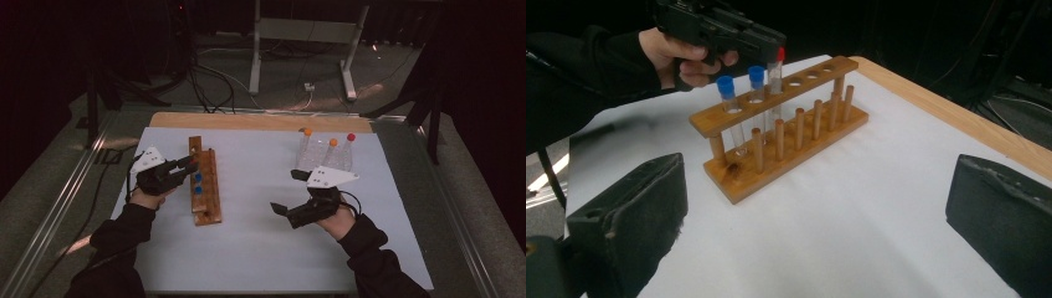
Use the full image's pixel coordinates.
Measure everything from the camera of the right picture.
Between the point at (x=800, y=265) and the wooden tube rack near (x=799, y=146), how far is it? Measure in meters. around 0.143 meters
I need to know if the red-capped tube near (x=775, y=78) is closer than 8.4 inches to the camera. no
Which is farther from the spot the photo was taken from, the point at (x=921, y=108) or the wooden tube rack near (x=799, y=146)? the point at (x=921, y=108)
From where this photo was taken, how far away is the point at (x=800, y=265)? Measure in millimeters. around 246 millimeters
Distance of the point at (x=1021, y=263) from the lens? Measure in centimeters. around 6.3 centimeters
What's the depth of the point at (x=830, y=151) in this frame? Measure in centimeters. around 36.4 centimeters
